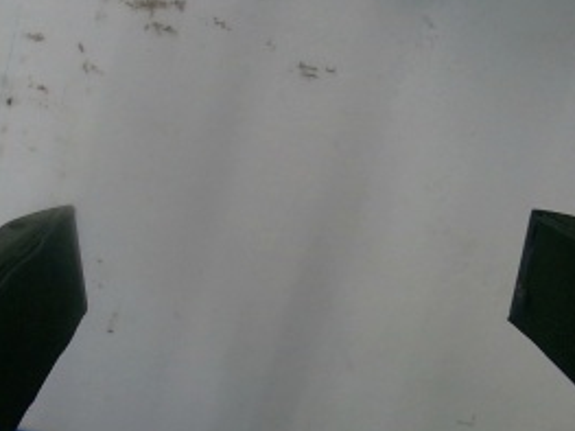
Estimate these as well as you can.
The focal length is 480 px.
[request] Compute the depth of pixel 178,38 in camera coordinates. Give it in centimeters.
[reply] 20.7 cm
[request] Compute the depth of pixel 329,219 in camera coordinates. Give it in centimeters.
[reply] 20.8 cm
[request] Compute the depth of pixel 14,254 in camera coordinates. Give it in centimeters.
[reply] 7.0 cm
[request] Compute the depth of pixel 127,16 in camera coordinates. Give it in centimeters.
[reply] 20.7 cm
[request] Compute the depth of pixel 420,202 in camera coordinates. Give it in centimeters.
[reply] 20.8 cm
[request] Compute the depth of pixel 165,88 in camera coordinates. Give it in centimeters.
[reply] 20.8 cm
